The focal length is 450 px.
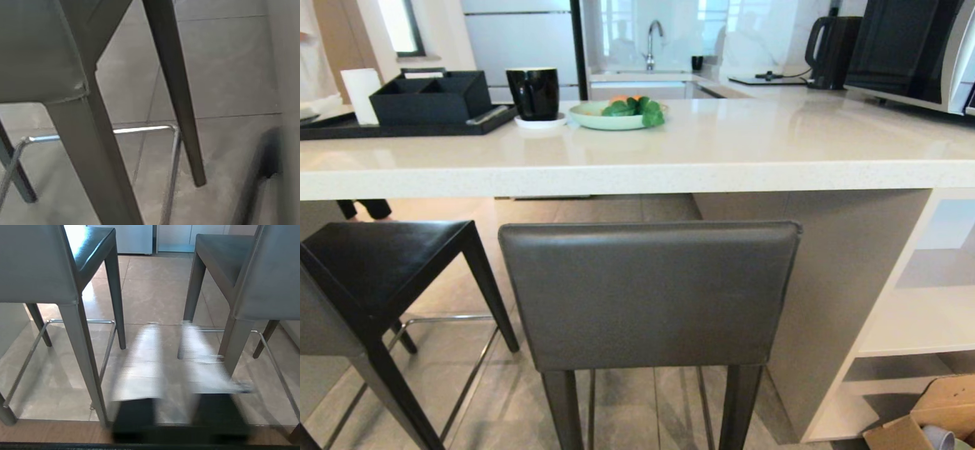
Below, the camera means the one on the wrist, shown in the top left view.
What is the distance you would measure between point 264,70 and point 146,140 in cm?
42.3

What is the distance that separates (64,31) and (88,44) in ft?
0.119

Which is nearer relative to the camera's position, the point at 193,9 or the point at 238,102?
the point at 238,102

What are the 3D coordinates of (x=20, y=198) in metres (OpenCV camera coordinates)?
(-0.284, 0.196, 1.094)

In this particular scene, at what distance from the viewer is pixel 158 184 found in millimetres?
1032

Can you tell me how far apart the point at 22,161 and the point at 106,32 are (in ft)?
2.674

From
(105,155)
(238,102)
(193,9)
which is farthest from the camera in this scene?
(193,9)

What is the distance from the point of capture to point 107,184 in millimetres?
459

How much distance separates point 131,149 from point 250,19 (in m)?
0.716

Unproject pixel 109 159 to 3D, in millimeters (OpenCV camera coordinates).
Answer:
(-37, 45, 447)

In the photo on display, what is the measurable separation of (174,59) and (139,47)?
0.767 metres

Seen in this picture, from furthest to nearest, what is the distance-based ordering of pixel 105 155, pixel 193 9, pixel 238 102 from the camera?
pixel 193 9
pixel 238 102
pixel 105 155

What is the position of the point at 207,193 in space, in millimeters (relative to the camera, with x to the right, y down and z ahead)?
(124, 176, 974)

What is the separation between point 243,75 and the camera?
131.4 centimetres

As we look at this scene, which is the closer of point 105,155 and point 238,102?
point 105,155

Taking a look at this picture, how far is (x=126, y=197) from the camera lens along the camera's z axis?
0.477 m

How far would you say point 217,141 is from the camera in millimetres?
1103

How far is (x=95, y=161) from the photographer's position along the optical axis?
0.446 m

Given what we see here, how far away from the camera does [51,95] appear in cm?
40.4

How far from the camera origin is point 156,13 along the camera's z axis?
2.467 feet

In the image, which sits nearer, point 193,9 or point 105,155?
point 105,155

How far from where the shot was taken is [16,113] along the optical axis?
1387mm

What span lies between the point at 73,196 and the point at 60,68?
716 mm
